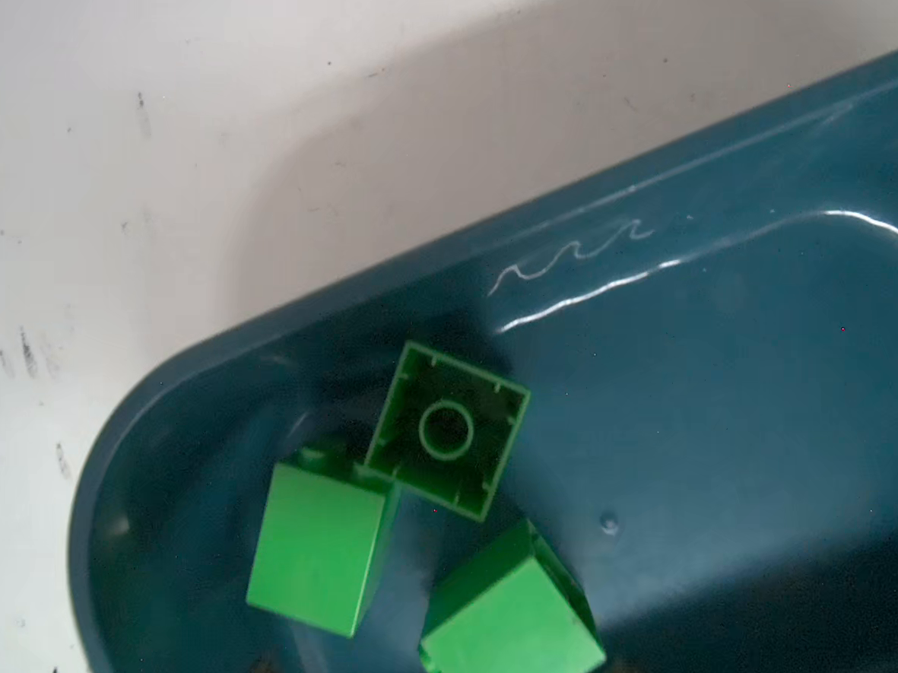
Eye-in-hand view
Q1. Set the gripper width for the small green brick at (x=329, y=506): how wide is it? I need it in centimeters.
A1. ~3.4 cm.

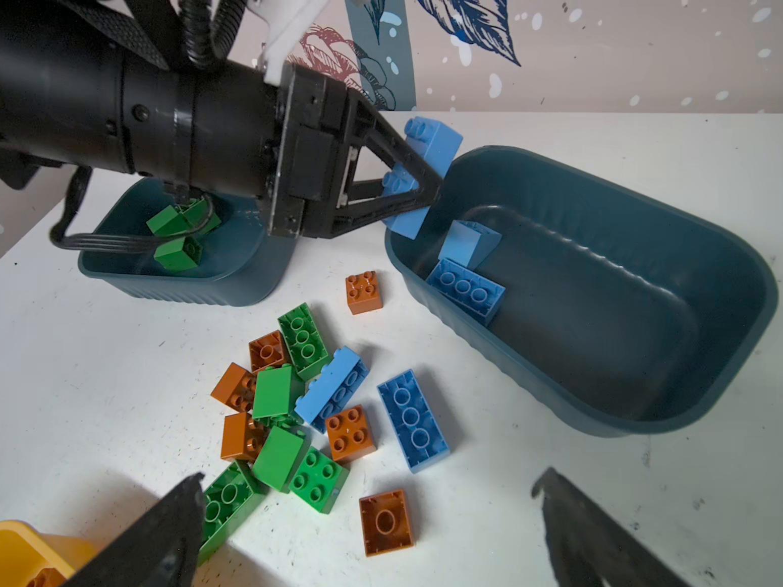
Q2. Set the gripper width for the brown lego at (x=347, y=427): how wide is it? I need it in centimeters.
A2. ~3.1 cm.

